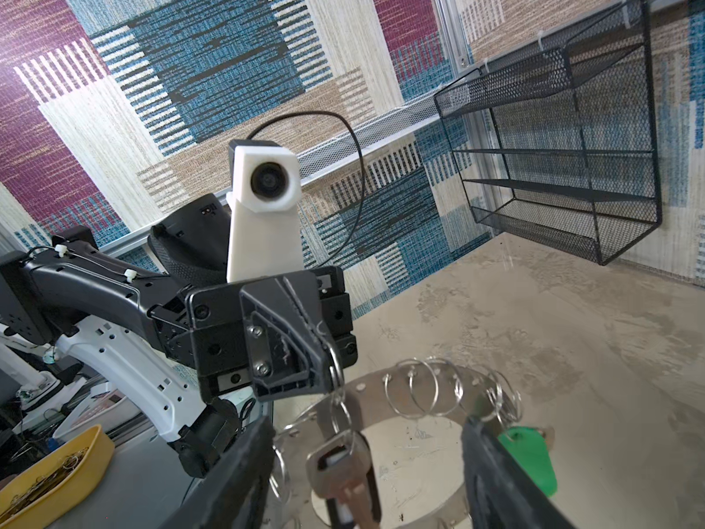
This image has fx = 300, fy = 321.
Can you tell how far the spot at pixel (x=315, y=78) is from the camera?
About 65.3 cm.
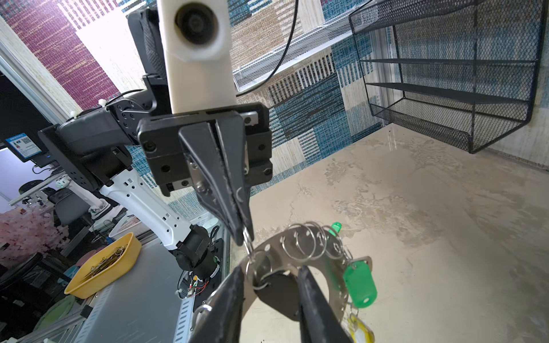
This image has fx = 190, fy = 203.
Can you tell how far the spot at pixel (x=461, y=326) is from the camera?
About 27.3 cm.
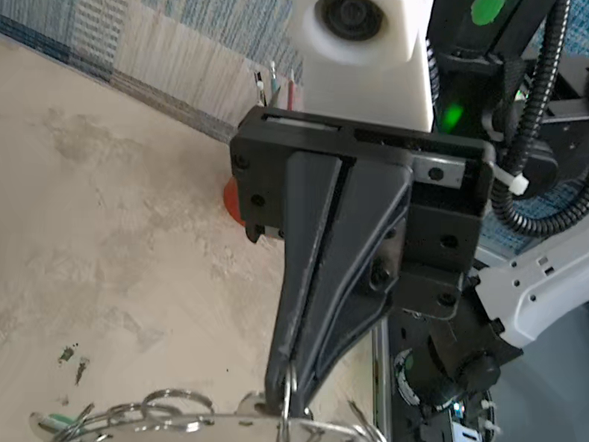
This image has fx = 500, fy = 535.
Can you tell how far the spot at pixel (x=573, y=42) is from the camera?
About 63.5 cm.
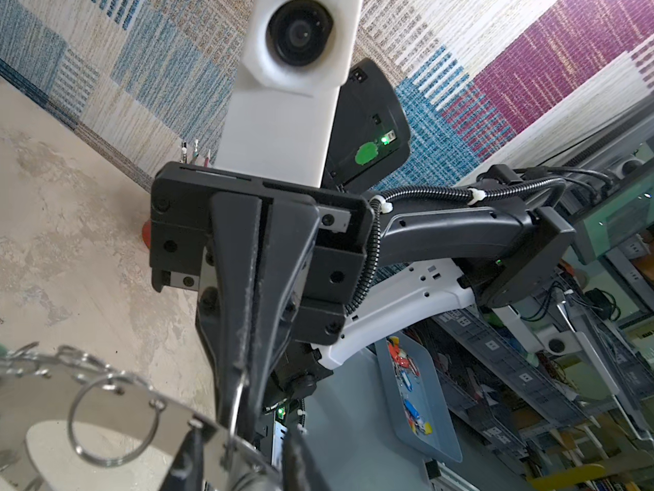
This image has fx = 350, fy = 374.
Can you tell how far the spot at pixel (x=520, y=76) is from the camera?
About 63.8 cm.
